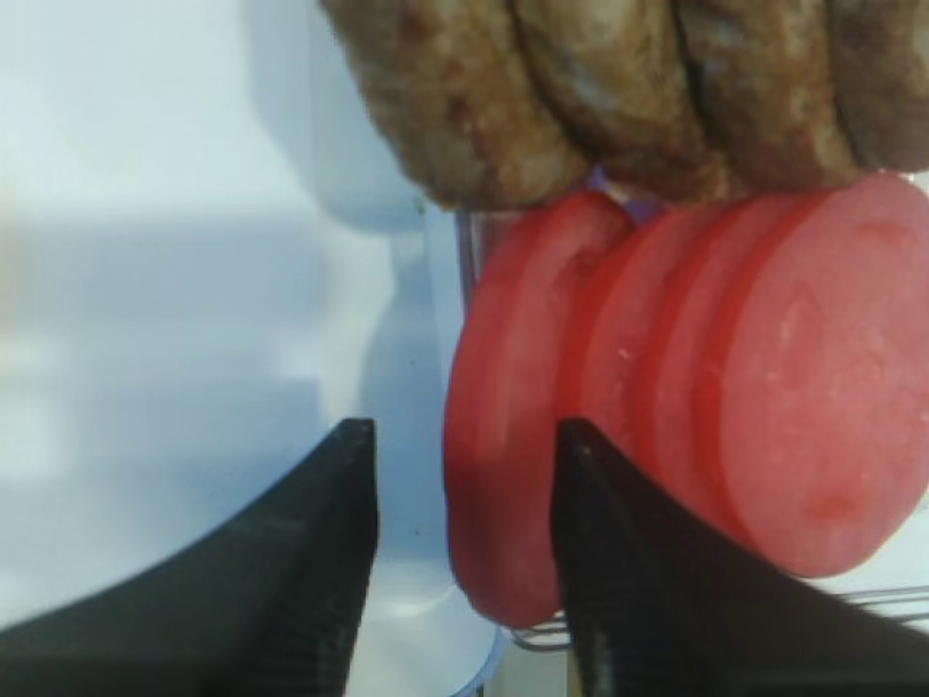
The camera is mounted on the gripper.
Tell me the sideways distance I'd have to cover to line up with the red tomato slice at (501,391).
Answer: Compared with the fingertips, the red tomato slice at (501,391) sits off to the side by 5 millimetres to the right.
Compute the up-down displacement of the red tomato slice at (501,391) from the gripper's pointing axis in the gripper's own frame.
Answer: In the gripper's frame, the red tomato slice at (501,391) sits relative to its pointing line, up or down, at 19 millimetres up.
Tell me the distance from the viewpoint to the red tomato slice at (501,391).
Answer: Judging by eye, the red tomato slice at (501,391) is 110 millimetres from the camera.
